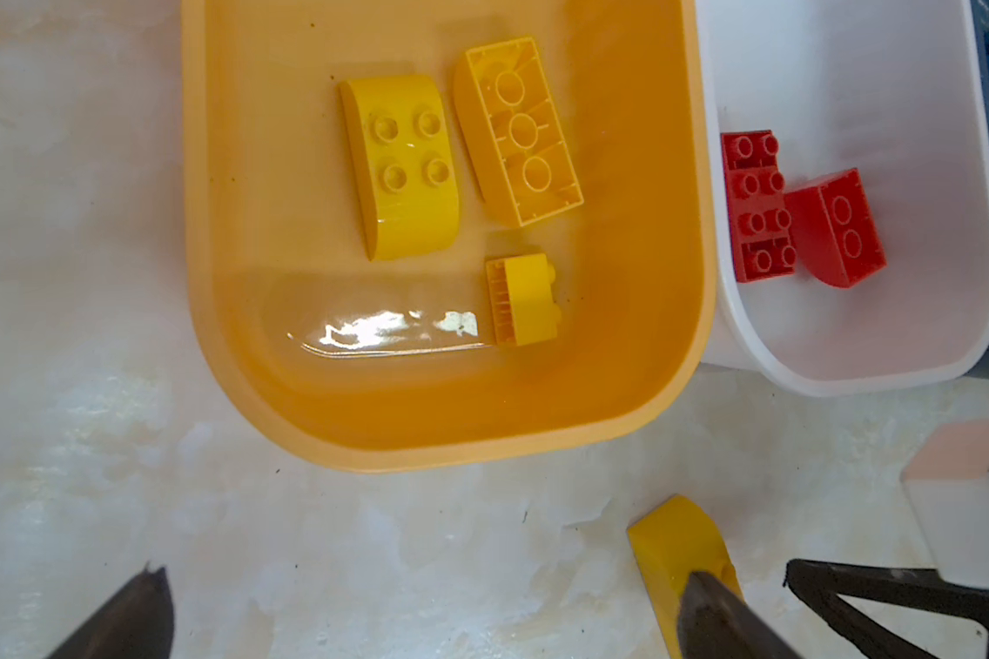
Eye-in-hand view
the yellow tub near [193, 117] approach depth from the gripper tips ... 0.081 m
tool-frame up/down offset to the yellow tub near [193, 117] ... 0.054 m up
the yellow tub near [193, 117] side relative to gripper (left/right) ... left
